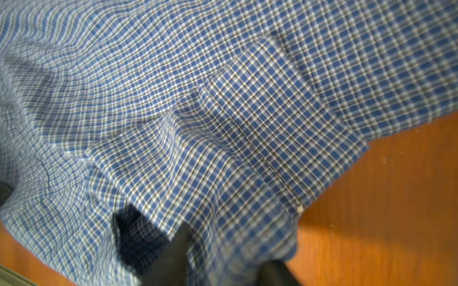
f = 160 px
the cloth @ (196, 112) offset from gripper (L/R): left by 19 millimetres
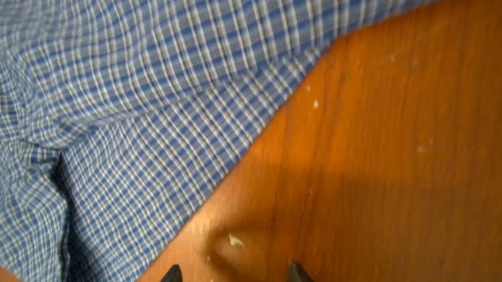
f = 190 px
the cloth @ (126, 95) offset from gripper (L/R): left by 54 millimetres
